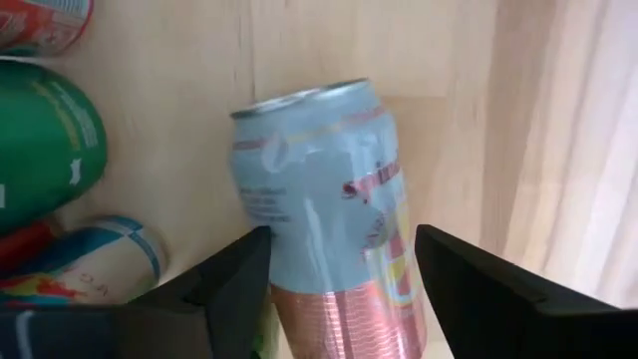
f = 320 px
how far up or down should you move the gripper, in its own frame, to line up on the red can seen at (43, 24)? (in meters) up by 0.069m
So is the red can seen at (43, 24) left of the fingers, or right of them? left
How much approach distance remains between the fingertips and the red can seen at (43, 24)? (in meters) ~0.045m
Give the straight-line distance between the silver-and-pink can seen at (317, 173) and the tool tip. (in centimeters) ~2.6cm
